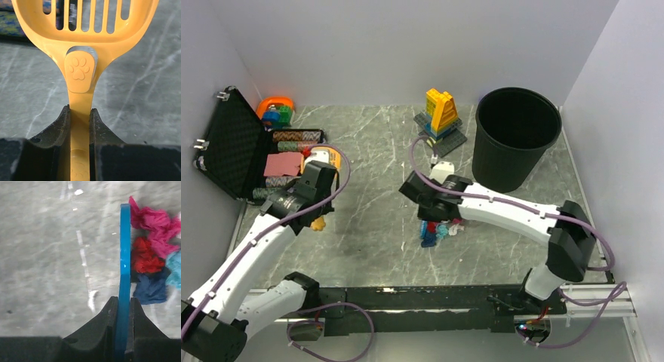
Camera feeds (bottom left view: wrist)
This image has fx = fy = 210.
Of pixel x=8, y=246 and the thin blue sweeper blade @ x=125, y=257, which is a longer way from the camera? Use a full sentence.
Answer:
Depth comparison of pixel x=8, y=246 and the thin blue sweeper blade @ x=125, y=257: the farther is pixel x=8, y=246.
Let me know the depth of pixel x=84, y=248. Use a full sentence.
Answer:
In this image, the depth of pixel x=84, y=248 is roughly 265 mm.
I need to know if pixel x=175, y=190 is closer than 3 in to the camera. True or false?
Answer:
False.
